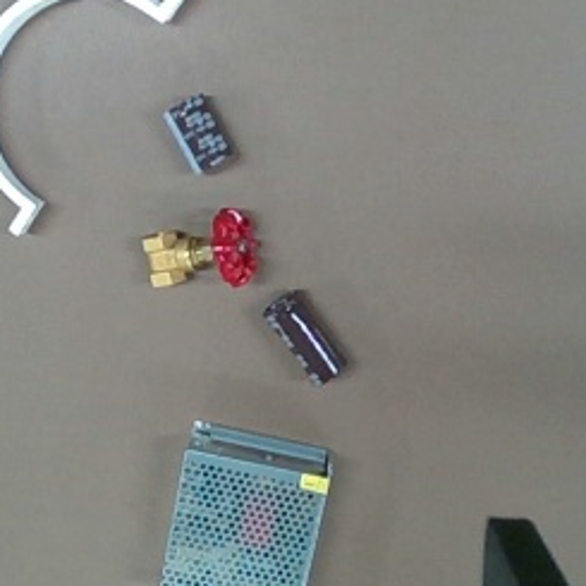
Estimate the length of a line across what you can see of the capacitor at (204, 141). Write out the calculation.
Physical size ≈ 5.0 cm
Edge pixels: (183, 102), (219, 169)
Size in the image = sqrt((219 - 183)^2 + (169 - 102)^2) = 76 px
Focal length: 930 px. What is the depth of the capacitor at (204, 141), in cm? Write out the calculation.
Distance from the camera = focal length * physical size / size in the image = 930 * 5.0 / 76 = 61.2 cm
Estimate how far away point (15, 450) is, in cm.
66.7
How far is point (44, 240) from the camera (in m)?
0.645
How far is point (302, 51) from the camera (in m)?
0.619
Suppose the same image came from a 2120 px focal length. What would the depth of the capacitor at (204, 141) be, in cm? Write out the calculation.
Distance from the camera = focal length * physical size / size in the image = 2120 * 5.0 / 76 = 139.5 cm
